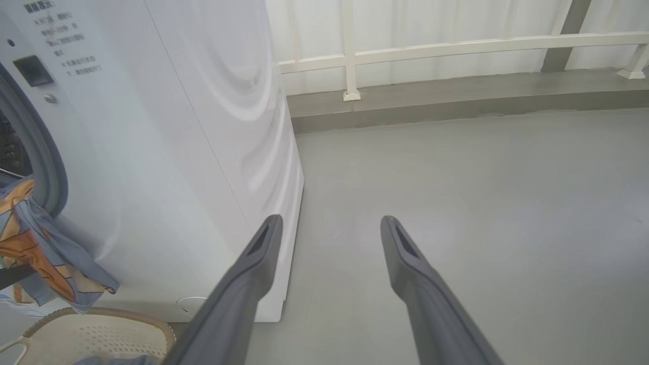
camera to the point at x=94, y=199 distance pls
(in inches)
roughly 10.9 in
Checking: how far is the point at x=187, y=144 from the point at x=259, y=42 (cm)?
roughly 31.4 cm
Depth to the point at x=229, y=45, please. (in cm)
roughly 31.8 cm
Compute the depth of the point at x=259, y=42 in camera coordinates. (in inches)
roughly 17.2 in
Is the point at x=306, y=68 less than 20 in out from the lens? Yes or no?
no
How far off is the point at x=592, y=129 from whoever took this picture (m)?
roughly 0.789 m
